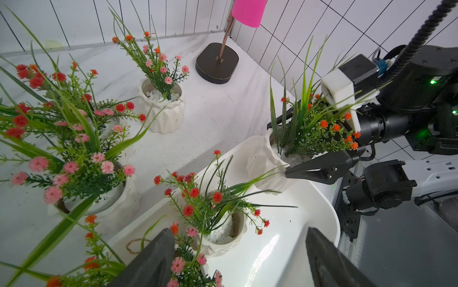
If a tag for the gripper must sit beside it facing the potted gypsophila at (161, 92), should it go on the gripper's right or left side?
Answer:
left
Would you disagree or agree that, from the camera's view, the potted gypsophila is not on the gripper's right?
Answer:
agree
